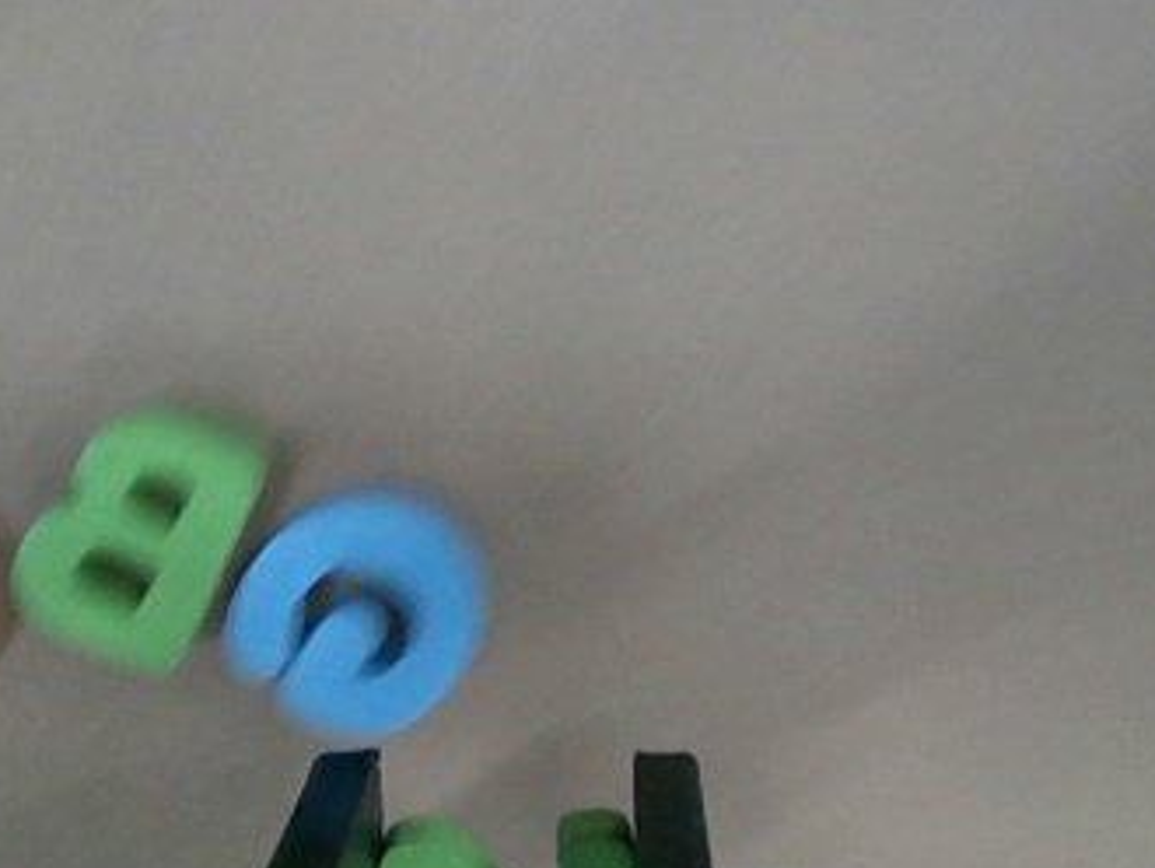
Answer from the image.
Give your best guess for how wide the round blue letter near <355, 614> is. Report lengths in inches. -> 1.2
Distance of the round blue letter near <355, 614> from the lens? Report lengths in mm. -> 180
